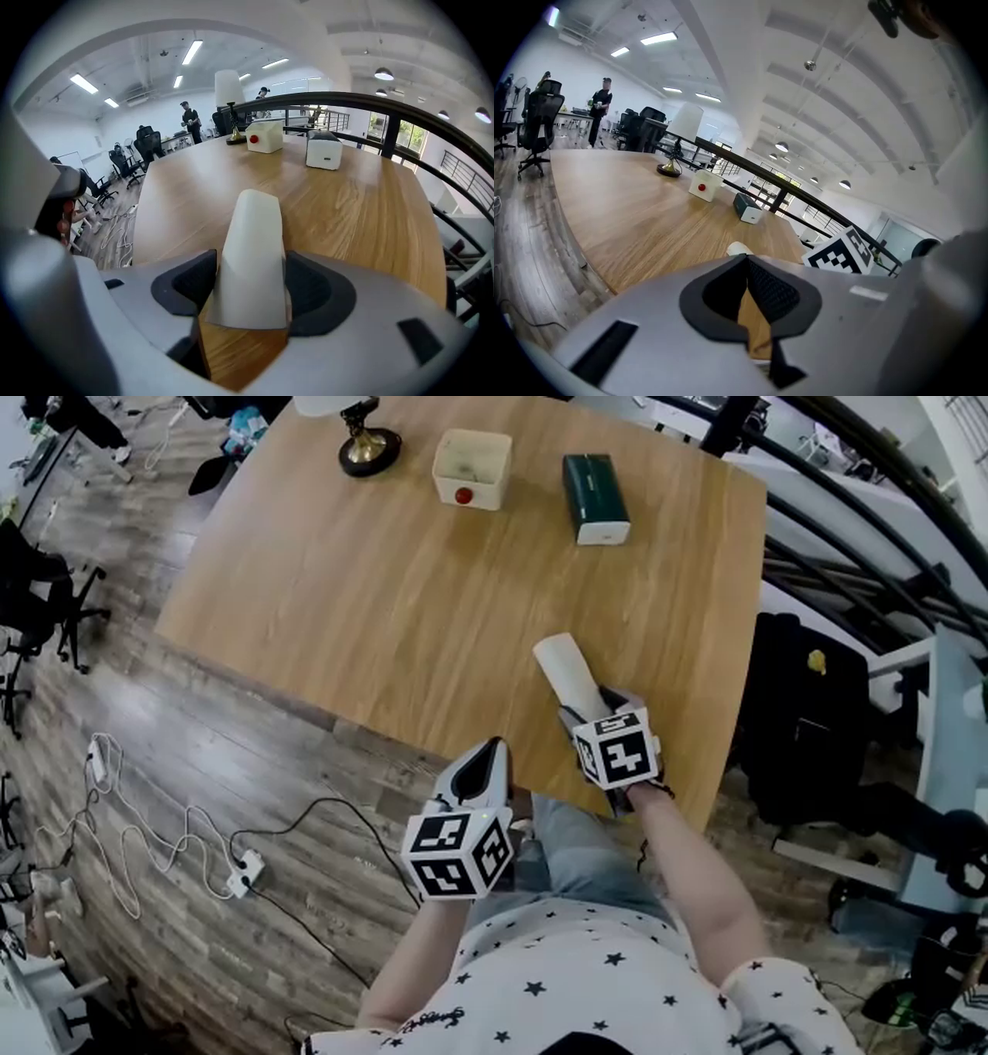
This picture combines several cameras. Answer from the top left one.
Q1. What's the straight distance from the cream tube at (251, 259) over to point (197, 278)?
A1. Approximately 4.6 centimeters

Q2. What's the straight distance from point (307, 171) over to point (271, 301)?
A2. Approximately 28.3 centimeters

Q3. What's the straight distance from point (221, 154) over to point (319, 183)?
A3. Approximately 39.3 centimeters

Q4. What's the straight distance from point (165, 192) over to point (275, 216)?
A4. Approximately 30.5 centimeters

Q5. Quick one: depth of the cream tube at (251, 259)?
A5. Approximately 9.4 centimeters

